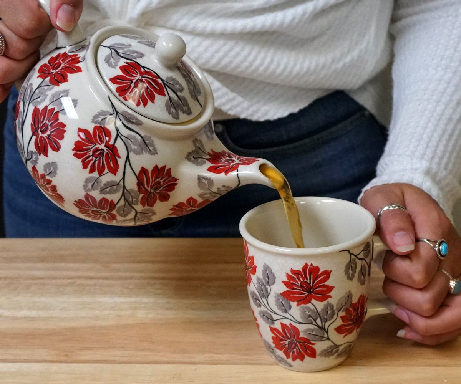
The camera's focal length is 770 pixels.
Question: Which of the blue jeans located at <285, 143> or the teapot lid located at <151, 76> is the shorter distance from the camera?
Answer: The teapot lid is nearer.

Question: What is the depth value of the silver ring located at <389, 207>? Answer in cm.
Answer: I'd say 56.8 cm.

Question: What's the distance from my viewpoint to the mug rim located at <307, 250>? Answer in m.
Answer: Its depth is about 0.496 m.

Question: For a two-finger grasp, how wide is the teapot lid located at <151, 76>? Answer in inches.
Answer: It's about 3.1 in across.

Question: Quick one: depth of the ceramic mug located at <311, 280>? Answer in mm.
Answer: Around 503 mm.

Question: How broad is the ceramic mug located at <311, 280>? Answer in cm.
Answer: My estimate is 11.8 cm.

